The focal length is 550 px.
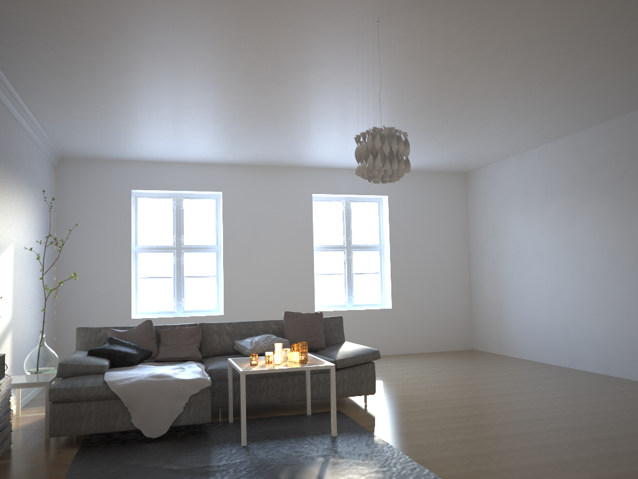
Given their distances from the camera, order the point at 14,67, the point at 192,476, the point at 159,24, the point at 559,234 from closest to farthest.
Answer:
the point at 192,476
the point at 159,24
the point at 14,67
the point at 559,234

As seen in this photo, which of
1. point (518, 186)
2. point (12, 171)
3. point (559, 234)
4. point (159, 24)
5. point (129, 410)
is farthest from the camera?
point (518, 186)

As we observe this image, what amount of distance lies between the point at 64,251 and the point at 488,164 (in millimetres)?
6046

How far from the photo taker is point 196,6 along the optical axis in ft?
11.1

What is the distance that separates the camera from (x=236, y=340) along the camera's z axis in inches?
210

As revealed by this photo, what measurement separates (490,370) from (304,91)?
13.1 feet

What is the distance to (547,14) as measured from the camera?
3579 mm

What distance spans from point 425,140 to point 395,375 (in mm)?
2828

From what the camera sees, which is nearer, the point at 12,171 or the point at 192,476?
the point at 192,476

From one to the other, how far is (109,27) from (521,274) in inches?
235

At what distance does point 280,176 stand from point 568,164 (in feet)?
12.5

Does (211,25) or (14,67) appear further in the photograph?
(14,67)

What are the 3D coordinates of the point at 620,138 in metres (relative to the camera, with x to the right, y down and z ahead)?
(3.23, -1.18, 5.91)

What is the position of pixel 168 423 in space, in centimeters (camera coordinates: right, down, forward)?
(-106, 124, 391)

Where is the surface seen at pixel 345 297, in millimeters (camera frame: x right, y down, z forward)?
(401, 741, 8372)

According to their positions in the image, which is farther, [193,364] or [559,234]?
[559,234]

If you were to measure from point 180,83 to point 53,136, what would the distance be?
2314 millimetres

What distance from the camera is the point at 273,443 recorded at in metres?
3.76

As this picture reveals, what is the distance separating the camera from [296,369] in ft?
12.7

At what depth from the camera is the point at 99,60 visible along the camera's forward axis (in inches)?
162

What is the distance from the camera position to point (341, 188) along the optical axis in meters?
8.23

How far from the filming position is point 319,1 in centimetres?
335

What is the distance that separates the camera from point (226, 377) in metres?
4.51
